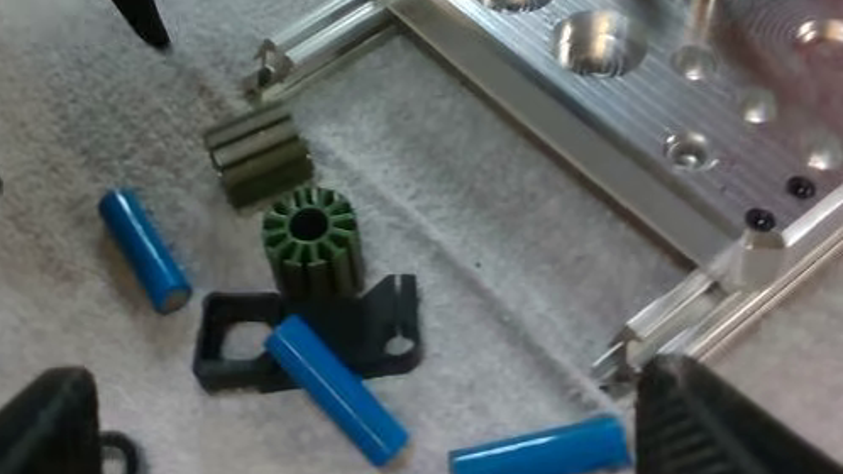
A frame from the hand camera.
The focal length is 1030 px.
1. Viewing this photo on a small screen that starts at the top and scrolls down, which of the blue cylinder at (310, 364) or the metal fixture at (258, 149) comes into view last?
the blue cylinder
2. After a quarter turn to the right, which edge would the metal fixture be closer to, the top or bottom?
top
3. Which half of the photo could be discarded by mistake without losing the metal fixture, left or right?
right
